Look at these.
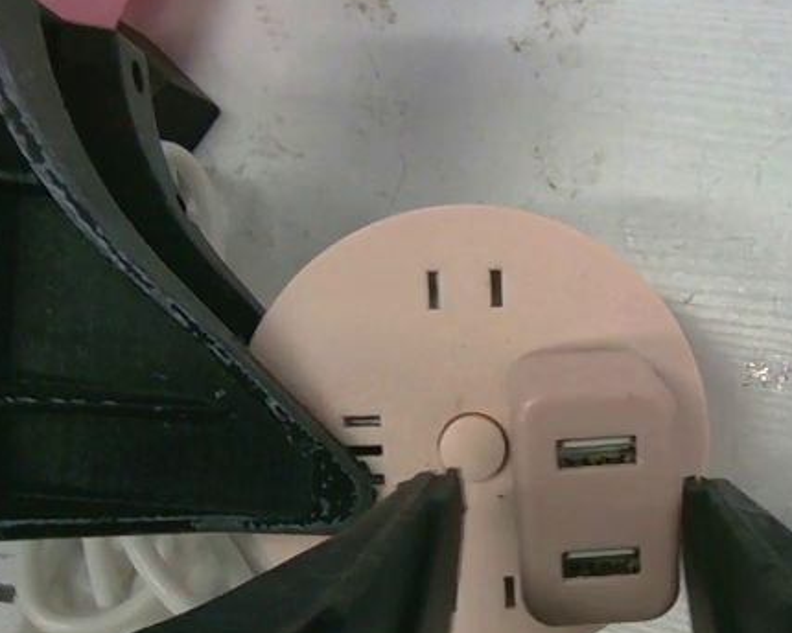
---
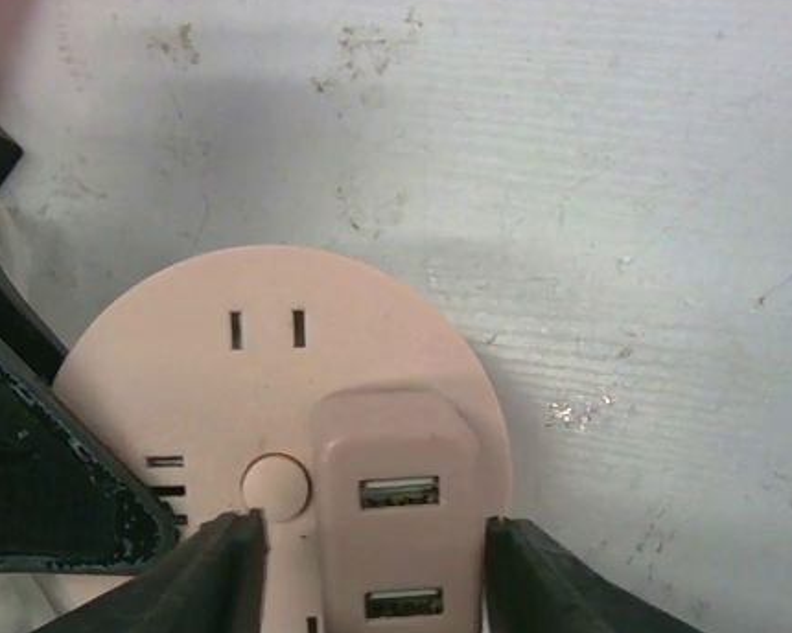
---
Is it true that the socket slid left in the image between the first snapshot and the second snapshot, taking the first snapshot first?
yes
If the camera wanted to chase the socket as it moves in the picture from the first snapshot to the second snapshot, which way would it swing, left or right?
left
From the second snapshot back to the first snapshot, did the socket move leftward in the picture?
no
